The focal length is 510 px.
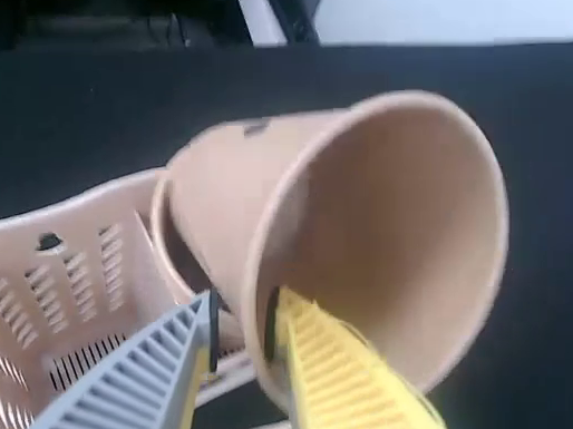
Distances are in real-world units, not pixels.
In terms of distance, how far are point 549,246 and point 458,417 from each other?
0.594 ft

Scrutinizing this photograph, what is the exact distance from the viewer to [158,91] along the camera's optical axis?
0.419 metres

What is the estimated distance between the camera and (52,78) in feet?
1.312

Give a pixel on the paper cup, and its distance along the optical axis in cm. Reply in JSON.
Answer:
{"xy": [390, 222], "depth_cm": 17.7}

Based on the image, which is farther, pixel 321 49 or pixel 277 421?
pixel 321 49

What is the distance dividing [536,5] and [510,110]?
0.328 m

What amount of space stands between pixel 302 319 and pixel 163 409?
4.0 centimetres

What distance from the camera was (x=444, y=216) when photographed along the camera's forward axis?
166 millimetres

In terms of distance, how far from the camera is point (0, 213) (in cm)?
33.7

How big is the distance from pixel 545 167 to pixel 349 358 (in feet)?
1.499

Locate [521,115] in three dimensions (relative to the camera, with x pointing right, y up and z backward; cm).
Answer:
(23.3, 9.8, -51.8)

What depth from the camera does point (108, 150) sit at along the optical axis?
380 mm

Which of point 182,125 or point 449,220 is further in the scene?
point 182,125

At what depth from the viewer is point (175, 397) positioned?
9.4 cm

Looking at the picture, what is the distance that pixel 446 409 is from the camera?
1.144ft

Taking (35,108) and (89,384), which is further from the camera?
(35,108)

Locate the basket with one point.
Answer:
[23,288]

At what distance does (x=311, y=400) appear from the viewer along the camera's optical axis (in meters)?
0.091

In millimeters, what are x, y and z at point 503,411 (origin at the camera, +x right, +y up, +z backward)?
(151, -138, -359)
